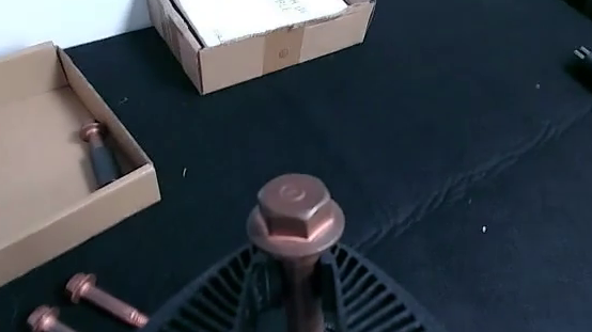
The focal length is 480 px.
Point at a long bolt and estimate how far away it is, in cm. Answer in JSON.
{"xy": [81, 286], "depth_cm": 30.9}
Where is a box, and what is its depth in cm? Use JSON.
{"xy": [217, 67], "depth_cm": 41.5}
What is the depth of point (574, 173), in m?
0.444
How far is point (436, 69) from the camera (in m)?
0.499
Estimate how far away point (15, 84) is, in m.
0.386
